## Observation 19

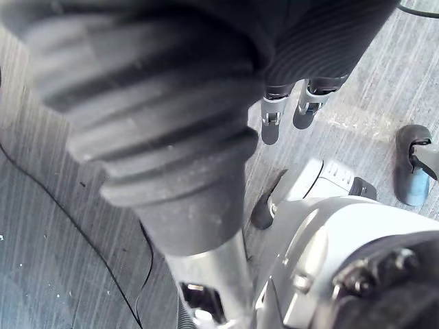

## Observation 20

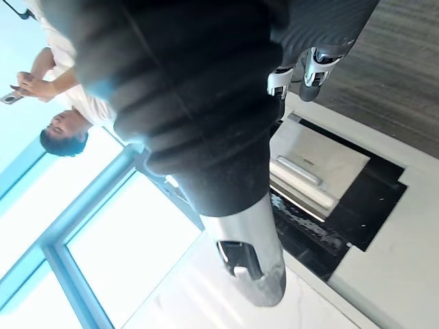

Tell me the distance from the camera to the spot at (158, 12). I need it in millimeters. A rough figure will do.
Its depth is about 66 millimeters.
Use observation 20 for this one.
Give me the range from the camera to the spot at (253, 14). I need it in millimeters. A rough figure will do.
78 millimeters from the camera.
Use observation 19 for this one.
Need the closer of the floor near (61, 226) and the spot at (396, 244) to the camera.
The nearer one is the spot at (396, 244).
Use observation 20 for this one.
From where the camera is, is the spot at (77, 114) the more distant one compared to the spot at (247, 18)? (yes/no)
yes
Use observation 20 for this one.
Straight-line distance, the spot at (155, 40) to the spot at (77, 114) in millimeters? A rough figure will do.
I'd say 1414 millimeters.
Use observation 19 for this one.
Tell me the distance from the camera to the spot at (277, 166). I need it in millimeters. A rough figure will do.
Looks like 628 millimeters.
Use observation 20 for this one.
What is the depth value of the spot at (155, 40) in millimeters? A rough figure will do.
It's roughly 77 millimeters from the lens.
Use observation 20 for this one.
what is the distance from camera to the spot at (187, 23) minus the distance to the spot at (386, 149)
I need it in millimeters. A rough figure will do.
-876 millimeters, approximately.
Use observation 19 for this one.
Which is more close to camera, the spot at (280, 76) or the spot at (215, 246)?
I'd say the spot at (215, 246).
